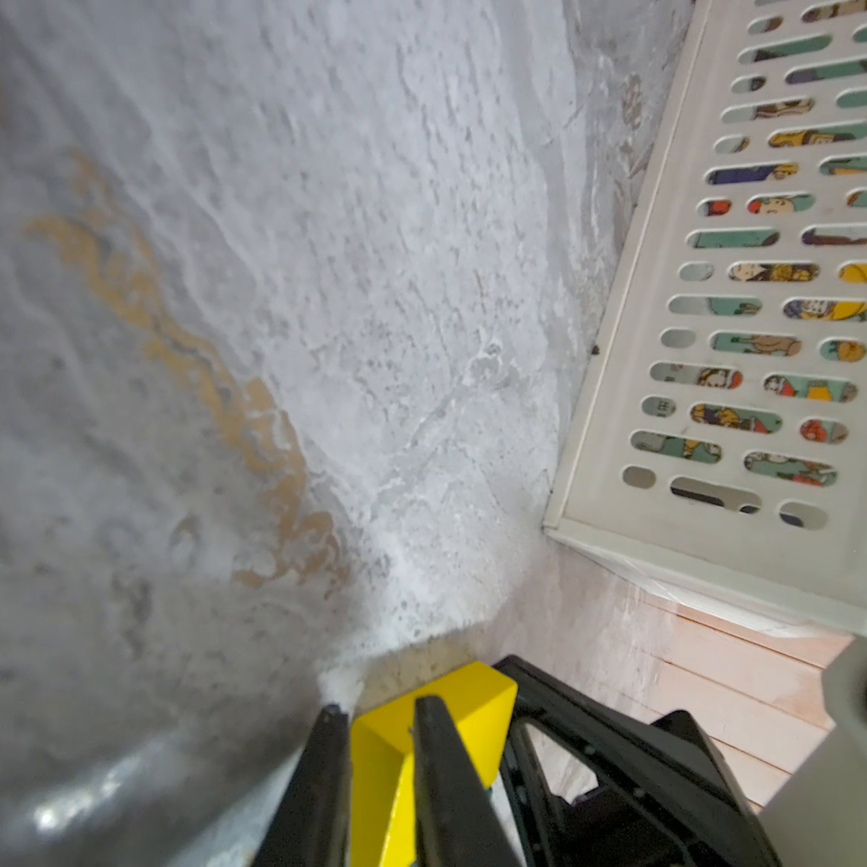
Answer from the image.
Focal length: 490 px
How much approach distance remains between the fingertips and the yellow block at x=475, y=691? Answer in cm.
Roughly 3.0 cm.
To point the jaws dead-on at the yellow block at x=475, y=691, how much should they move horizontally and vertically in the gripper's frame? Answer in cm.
Go 2.6 cm right and 3.1 cm down.
